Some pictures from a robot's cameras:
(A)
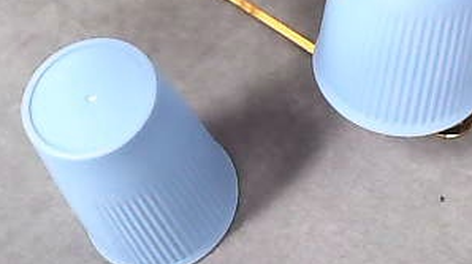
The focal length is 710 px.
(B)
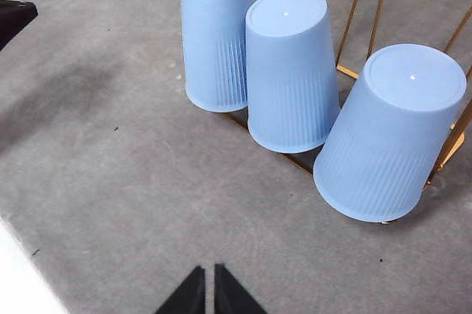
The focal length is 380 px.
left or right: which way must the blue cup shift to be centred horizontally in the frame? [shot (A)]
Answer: right
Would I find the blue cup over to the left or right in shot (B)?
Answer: right
